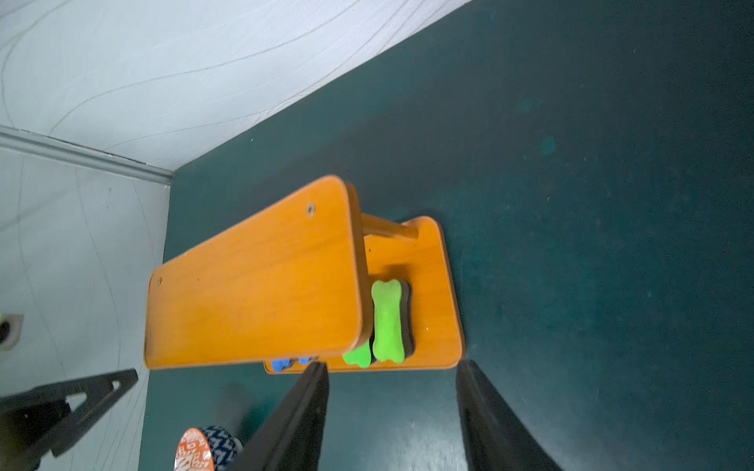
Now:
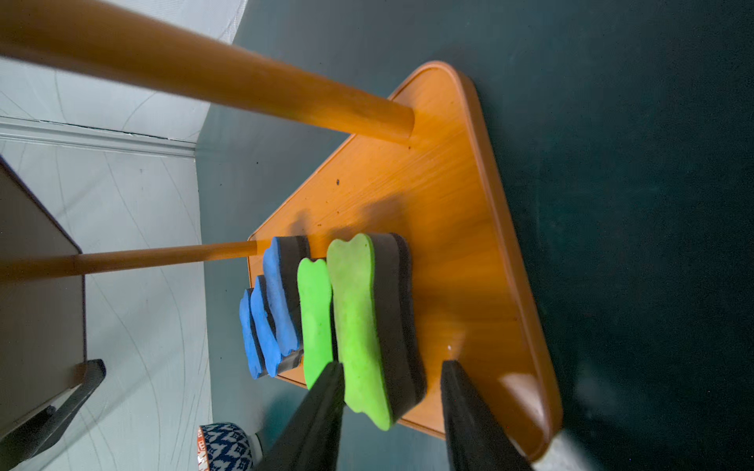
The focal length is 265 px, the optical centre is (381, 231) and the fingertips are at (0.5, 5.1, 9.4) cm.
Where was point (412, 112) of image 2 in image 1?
[414, 232]
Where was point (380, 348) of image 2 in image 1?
[401, 329]
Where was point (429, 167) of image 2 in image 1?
[419, 258]
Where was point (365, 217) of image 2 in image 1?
[386, 271]
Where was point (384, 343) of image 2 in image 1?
[402, 328]
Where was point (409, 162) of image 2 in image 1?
[409, 253]
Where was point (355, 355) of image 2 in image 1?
[385, 332]
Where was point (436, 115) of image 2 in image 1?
[428, 236]
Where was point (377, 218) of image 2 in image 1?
[393, 272]
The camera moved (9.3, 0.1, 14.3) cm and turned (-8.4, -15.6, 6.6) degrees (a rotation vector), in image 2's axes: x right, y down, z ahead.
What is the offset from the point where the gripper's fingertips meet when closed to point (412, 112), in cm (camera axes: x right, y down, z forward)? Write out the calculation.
Same point in image 1: (414, 232)
Lens distortion: small
With the camera's turn undone = (414, 232) rotated by (8.4, 15.6, -6.6) degrees = (490, 183)
Shift in x = 490 - 412 = 78 px
Pixels from centre = 490 - 381 = 109 px
Depth = (focal length * move right - pixels from centre * move ahead) / shift = (265 * 9.3 - 109 * 14.3) / 78 = (2464.5 - 1558.7) / 78 = 905.8 / 78 = 11.6 cm
Right of the camera ~ 1.4 cm
Down from the camera ~ -4.8 cm
From the fingertips = (right, down, depth) - fingertips = (1.4, -4.8, 11.6) - (0.5, 5.1, 9.4) = (0.9, -9.9, 2.2) cm
Between the fingers? no
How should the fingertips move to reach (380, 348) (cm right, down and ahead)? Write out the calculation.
Same point in image 1: (401, 329)
Lens distortion: small
With the camera's turn undone = (401, 329) rotated by (8.4, 15.6, -6.6) degrees = (484, 284)
Shift in x = 484 - 380 = 104 px
Pixels from centre = 484 - 381 = 103 px
Depth = (focal length * move right - pixels from centre * move ahead) / shift = (265 * 9.3 - 103 * 14.3) / 104 = (2464.5 - 1472.9) / 104 = 991.6 / 104 = 9.5 cm
Right of the camera ~ 0.0 cm
Down from the camera ~ 3.9 cm
From the fingertips = (right, down, depth) - fingertips = (0.0, 3.9, 9.5) - (0.5, 5.1, 9.4) = (-0.5, -1.2, 0.1) cm
Between the fingers? maybe
